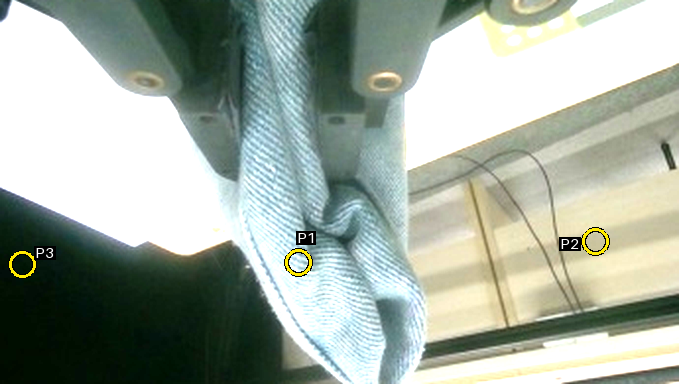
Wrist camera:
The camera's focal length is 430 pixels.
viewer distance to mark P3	92.2 centimeters
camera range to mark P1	9.3 centimeters
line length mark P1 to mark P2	141.7 centimeters
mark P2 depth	127.9 centimeters
